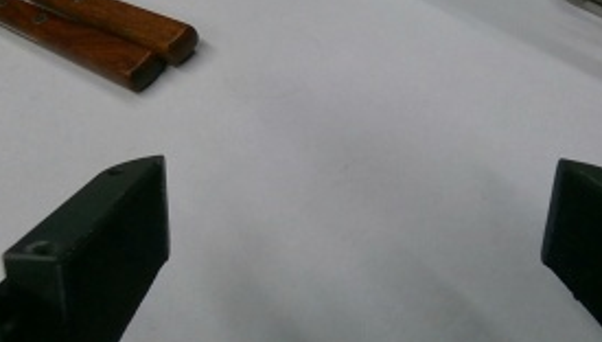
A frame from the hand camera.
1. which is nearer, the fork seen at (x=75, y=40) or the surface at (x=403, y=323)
It's the surface at (x=403, y=323).
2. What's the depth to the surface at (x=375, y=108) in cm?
Approximately 15.9 centimeters.
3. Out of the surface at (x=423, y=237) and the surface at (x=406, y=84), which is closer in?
The closer one is the surface at (x=423, y=237).
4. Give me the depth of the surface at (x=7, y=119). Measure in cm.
Looks like 17.6 centimeters.
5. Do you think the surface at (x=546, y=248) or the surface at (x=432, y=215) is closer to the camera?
That's the surface at (x=546, y=248).
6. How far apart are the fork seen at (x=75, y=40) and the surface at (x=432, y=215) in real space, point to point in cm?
Approximately 14.7 centimeters.
